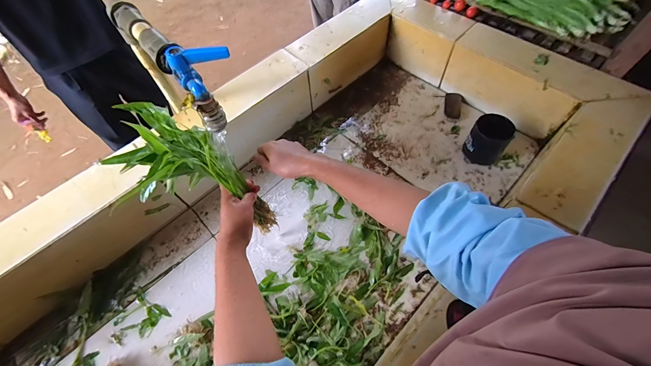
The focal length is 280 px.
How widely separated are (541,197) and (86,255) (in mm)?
807

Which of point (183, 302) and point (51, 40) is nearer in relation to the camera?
point (183, 302)

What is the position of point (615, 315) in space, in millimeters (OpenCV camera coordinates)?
(192, 88, 188)

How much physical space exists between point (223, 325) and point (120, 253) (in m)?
0.401

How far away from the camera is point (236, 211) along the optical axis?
425 mm

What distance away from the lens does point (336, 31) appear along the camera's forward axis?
2.350 ft

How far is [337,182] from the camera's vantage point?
0.426m

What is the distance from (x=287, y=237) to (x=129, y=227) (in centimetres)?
31.4

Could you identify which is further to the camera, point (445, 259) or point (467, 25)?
point (467, 25)

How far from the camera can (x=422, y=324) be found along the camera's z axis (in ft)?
1.263

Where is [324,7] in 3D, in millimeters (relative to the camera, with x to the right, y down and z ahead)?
(-4, -945, 1525)

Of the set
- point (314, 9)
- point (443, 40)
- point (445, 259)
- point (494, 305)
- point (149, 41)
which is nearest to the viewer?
point (494, 305)

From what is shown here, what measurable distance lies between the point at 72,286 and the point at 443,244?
66.3cm

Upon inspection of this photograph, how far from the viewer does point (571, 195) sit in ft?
1.503

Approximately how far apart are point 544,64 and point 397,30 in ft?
1.144

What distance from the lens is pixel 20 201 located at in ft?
5.393

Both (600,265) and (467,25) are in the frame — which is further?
(467,25)

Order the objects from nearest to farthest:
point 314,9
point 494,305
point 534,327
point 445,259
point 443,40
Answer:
point 534,327, point 494,305, point 445,259, point 443,40, point 314,9

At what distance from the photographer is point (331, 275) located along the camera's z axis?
553 mm

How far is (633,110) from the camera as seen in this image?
21.12 inches

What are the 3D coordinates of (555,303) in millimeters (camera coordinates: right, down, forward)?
(174, 91, 215)

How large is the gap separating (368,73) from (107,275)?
2.668 ft

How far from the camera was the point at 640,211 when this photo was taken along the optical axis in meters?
1.369
